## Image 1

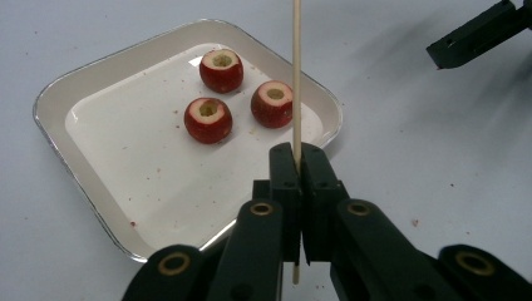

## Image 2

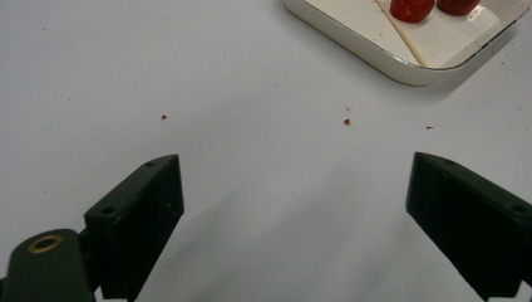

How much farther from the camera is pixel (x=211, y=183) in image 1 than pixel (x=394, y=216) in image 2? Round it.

3 centimeters

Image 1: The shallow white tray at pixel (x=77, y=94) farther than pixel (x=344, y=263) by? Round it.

~12 centimeters

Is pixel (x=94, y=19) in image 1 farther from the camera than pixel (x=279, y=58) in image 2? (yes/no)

yes

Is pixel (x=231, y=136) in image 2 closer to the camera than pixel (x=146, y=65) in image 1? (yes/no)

yes

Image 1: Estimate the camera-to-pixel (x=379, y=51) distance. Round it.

~24 centimeters

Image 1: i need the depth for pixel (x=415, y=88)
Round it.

~22 centimeters

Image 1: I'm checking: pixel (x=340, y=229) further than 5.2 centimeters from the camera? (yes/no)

yes

